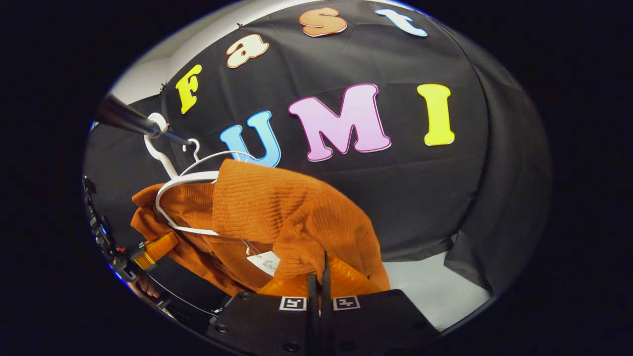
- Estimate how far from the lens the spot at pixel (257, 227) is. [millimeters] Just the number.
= 103
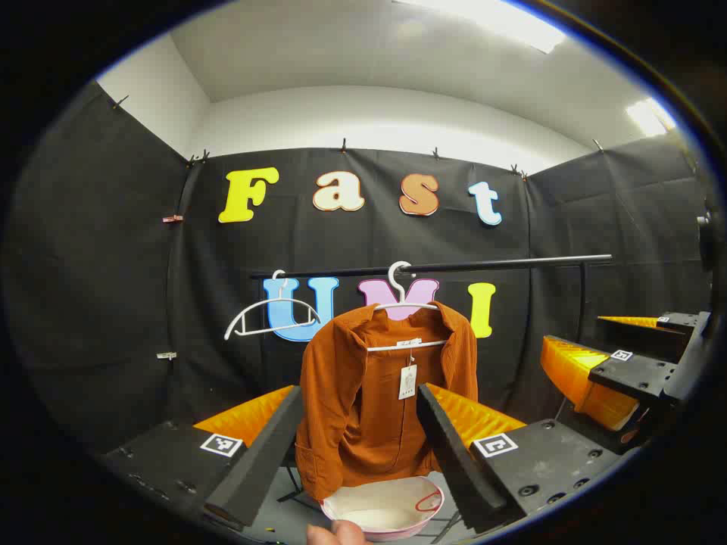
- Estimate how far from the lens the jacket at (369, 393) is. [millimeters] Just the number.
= 504
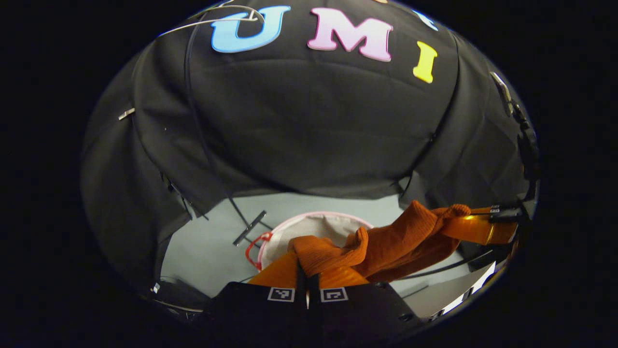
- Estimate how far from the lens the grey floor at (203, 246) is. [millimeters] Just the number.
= 728
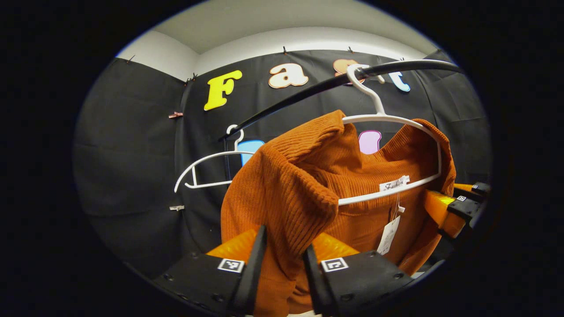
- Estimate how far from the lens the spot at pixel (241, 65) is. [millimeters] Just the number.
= 762
